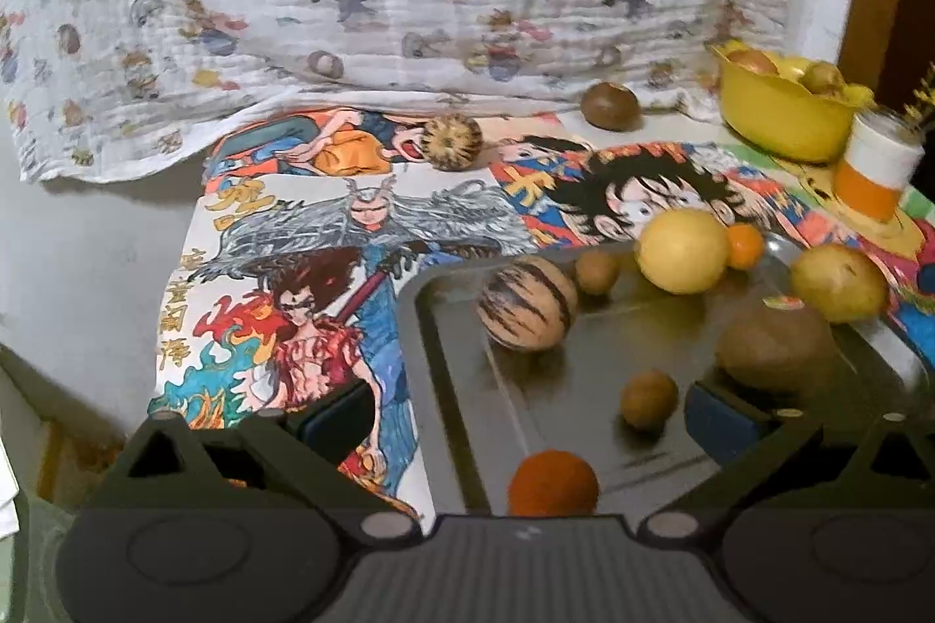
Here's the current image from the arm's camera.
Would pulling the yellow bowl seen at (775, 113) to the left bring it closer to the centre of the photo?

yes

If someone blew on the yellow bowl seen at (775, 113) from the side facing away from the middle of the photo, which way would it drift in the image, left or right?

left

